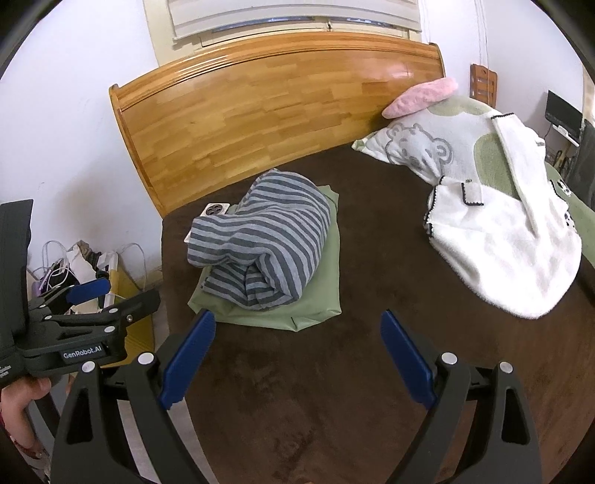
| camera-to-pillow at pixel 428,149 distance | 0.575 m |
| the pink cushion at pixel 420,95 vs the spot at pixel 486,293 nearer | the spot at pixel 486,293 |
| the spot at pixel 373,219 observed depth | 0.529 m |
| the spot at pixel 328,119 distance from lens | 0.730 m |
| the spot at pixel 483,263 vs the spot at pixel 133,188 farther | the spot at pixel 133,188 |
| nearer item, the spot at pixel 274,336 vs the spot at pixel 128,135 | the spot at pixel 274,336 |
